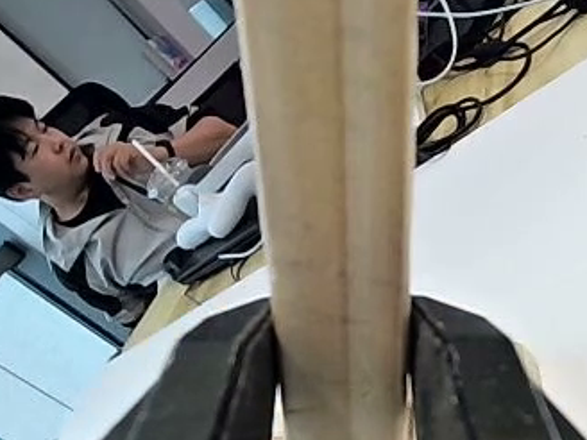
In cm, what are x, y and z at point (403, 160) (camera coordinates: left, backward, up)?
(-1.6, -7.7, 0.8)

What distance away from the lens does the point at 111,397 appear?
0.677 m

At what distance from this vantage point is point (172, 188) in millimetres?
966

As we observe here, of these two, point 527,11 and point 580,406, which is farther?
point 527,11

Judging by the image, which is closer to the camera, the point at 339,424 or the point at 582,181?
the point at 339,424

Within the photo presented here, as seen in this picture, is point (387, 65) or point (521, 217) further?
point (521, 217)

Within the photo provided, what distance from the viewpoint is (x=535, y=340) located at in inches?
10.39

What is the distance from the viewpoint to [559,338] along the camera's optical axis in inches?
10.01

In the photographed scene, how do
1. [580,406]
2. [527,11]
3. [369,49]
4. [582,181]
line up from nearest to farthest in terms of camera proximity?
[369,49] < [580,406] < [582,181] < [527,11]

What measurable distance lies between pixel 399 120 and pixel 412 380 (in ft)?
0.144

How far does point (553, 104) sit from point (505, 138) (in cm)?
4.3

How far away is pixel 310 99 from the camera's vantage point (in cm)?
7.5

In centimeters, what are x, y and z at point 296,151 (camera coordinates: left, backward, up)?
(-0.1, -7.7, 0.9)

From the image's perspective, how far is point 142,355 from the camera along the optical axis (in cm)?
71.6

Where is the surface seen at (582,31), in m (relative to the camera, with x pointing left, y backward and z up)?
(-0.269, -0.504, 0.175)

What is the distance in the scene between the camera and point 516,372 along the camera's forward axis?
68 mm

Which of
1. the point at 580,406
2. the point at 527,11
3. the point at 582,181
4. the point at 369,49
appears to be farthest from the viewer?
the point at 527,11

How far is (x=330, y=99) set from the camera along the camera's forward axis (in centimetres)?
7.4

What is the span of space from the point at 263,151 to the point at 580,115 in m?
0.381

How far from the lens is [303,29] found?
71 millimetres

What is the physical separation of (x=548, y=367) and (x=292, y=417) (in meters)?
0.200

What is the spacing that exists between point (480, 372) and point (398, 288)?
0.061ft
